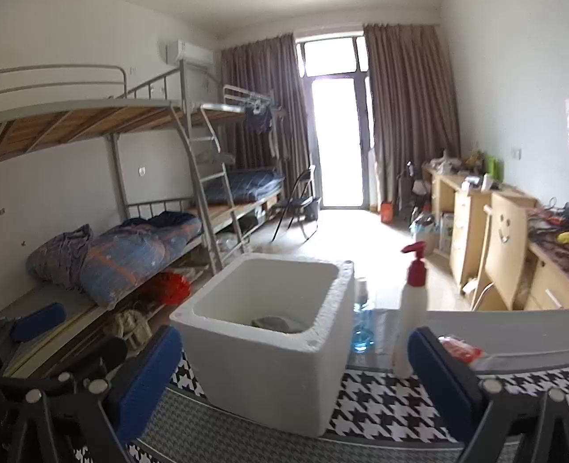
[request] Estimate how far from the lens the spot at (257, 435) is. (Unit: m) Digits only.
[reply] 0.27
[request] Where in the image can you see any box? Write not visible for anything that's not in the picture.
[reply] (270, 369)
